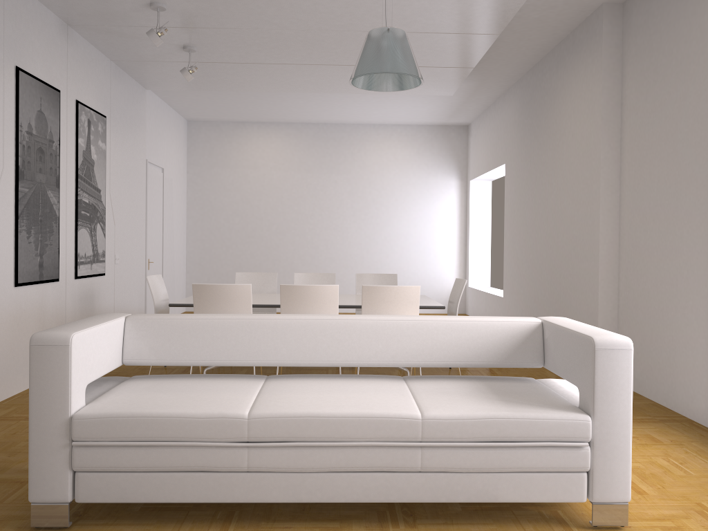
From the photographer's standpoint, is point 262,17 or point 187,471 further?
point 262,17

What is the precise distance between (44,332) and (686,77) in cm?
460

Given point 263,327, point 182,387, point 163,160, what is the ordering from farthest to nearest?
point 163,160, point 263,327, point 182,387

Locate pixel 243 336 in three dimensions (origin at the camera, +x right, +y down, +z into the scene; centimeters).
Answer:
(-59, 44, 326)

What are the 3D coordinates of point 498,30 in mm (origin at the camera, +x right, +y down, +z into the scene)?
(1391, -2131, 5887)

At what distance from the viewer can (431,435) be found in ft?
8.69

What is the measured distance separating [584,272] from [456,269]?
5449 mm

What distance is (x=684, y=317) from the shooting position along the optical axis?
4588mm

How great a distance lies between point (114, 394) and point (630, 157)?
4.65m

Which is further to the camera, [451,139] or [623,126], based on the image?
[451,139]

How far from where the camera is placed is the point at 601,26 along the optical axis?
18.5 feet

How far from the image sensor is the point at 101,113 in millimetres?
6705

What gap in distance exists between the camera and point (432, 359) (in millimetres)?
3273

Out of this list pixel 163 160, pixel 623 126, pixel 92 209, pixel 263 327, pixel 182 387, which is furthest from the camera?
pixel 163 160

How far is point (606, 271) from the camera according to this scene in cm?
566

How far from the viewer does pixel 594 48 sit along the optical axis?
228 inches

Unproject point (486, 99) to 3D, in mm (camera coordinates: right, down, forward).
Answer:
(2027, -2339, 9386)

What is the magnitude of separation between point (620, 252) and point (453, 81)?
3.23m

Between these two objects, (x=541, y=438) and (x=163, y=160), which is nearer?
(x=541, y=438)

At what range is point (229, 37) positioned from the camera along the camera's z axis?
6173 mm

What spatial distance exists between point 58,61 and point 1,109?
1169 mm

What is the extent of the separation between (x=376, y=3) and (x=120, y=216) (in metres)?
4.03

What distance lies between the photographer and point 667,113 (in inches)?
191
